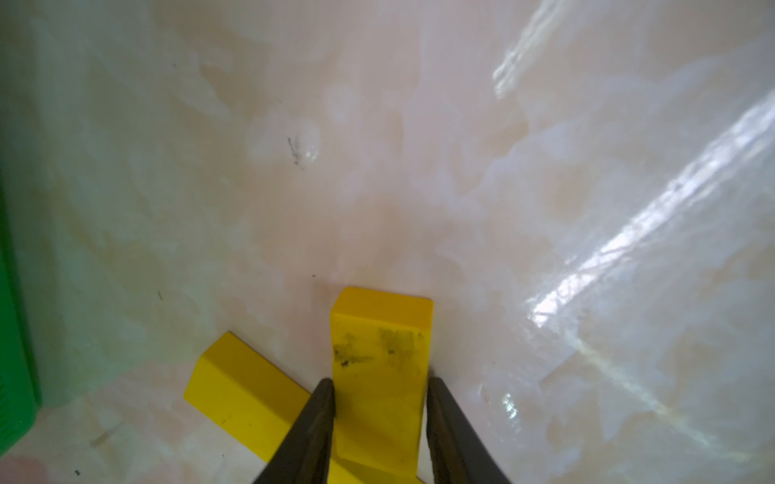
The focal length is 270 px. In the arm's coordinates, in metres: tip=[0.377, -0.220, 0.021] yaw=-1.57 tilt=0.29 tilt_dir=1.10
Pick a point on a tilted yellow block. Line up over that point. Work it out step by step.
Tilted yellow block: pixel (382, 319)
Where the gripper would land: (383, 390)
Offset right in the image ≈ 0.002 m
Offset up in the image ≈ 0.032 m
Image right, in the arm's axes = (cos(yaw), sin(yaw)) = (cos(-1.57), sin(-1.57)) = (0.001, -1.000)
Image up, in the arm's axes = (-sin(yaw), cos(yaw)) = (1.000, 0.001)
Move = offset right · image right + offset up · image up = 0.002 · (0.001, -1.000) + 0.032 · (1.000, 0.001) = (0.032, -0.002) m
Goal = tip + move = (0.377, -0.220) + (0.032, -0.002) = (0.409, -0.222) m
Length of the move = √(0.032² + (-0.002)²) = 0.032 m
Lined up already (within 0.02 m)? 0.032 ≥ 0.02, so no
